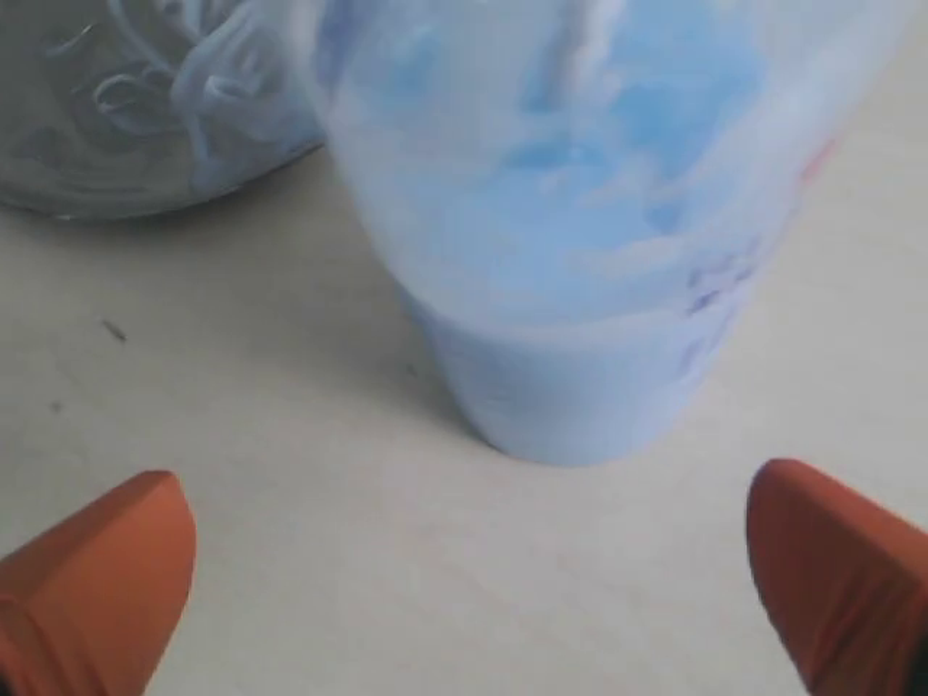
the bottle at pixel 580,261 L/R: right
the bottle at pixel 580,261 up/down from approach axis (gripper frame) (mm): up: 46
